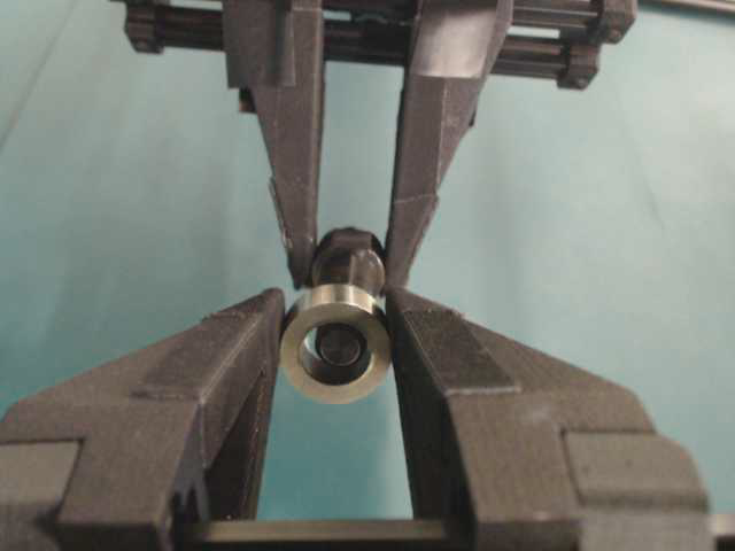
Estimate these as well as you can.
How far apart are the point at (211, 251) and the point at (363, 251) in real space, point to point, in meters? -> Estimated: 0.132 meters.
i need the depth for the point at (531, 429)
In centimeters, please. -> 7.7 centimeters or so.
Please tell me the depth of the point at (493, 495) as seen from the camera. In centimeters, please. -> It's about 6.8 centimeters away.
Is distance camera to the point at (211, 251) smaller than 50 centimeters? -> Yes.
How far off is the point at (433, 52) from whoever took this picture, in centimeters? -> Its depth is about 14.9 centimeters.
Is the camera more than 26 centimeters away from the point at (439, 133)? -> No.
